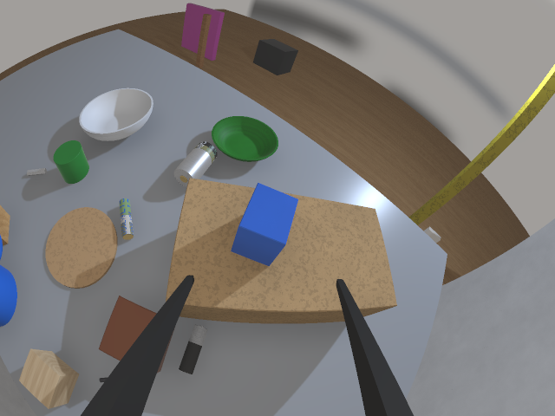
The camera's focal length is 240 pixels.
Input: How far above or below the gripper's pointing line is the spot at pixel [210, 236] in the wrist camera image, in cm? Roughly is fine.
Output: 1 cm up
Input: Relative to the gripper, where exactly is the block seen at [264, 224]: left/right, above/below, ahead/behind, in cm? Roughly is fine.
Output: 0 cm to the right, 3 cm up and 2 cm forward
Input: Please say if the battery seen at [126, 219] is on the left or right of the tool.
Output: left
